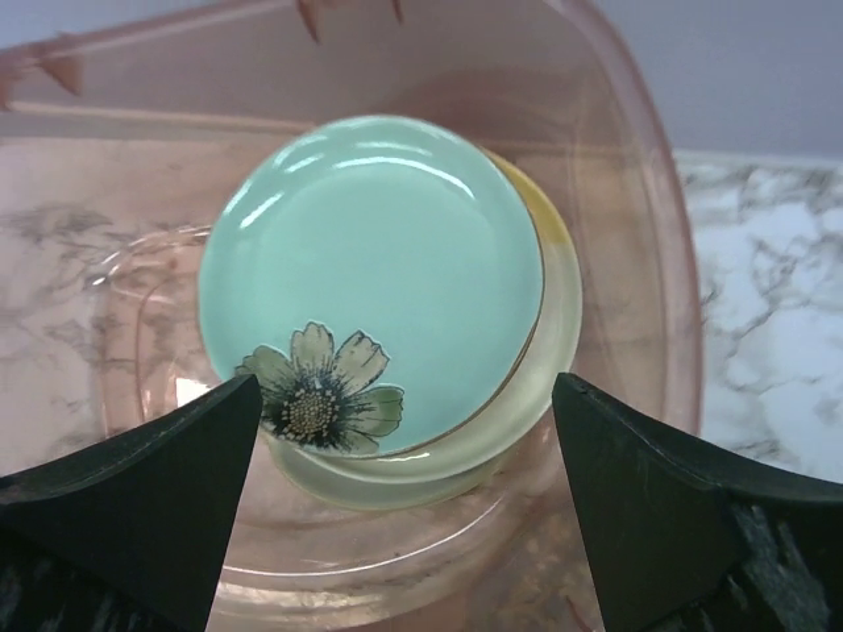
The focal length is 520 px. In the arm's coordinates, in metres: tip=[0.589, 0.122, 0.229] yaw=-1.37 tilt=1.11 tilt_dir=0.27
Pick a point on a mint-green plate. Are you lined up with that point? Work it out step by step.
Mint-green plate: pixel (373, 275)
Where the gripper would land if lowered vertically: (449, 412)
Error right in the picture ≈ -0.043 m
Error up in the picture ≈ 0.079 m
Picture right, in the arm's axes = (cos(yaw), sin(yaw)) = (cos(-1.37), sin(-1.37)) = (0.199, -0.980)
Picture up, in the arm's axes = (-sin(yaw), cos(yaw)) = (0.980, 0.199)
Move = error right × picture right + error up × picture up = -0.043 × (0.199, -0.980) + 0.079 × (0.980, 0.199) = (0.069, 0.058) m
Goal = tip + move = (0.589, 0.122) + (0.069, 0.058) = (0.658, 0.180) m
Length of the move = √(0.069² + 0.058²) = 0.090 m
Lined up (within 0.02 m)? 0.090 ≥ 0.02, so no
